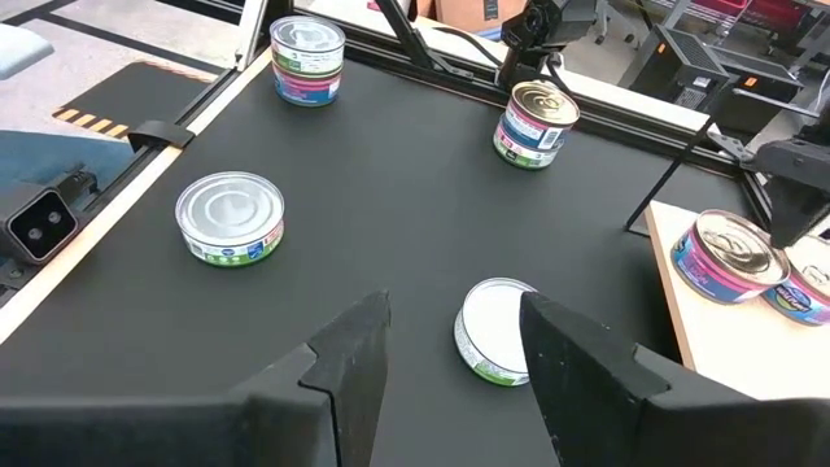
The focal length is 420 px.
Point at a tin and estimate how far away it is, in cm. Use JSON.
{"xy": [231, 205], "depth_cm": 35.8}
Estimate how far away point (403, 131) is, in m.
0.528
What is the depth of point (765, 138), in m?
2.687
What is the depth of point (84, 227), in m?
0.349
